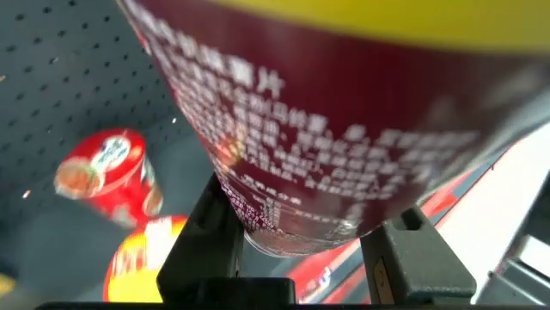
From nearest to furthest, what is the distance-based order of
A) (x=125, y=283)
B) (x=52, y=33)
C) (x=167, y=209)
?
(x=125, y=283) → (x=52, y=33) → (x=167, y=209)

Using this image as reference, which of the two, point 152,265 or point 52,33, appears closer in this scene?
point 152,265

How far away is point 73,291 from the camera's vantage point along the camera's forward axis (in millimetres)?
336

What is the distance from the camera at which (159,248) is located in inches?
9.67

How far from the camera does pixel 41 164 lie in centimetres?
37.7

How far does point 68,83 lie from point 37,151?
4.37 inches

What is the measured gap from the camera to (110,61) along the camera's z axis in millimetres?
347

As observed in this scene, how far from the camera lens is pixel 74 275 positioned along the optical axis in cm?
34.6

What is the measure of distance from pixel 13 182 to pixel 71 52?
19.6 centimetres

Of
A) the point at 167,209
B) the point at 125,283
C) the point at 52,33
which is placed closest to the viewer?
the point at 125,283

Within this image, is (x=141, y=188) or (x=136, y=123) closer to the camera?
(x=141, y=188)

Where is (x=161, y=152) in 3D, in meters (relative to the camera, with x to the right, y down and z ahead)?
(-0.180, -0.009, 0.446)

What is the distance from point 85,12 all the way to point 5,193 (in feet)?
0.862

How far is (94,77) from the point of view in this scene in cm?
34.8

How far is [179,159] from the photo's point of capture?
0.440 metres

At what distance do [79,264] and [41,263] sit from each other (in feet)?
0.170

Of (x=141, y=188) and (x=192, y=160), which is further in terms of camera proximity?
(x=192, y=160)

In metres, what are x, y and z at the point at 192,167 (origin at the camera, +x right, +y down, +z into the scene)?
(-0.130, 0.014, 0.440)

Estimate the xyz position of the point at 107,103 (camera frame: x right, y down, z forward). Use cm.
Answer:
(-22.8, -7.5, 38.1)

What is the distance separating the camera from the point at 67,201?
0.396 metres

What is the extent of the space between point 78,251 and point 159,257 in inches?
7.67

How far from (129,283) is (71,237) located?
200 mm

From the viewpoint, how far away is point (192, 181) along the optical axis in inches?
16.84
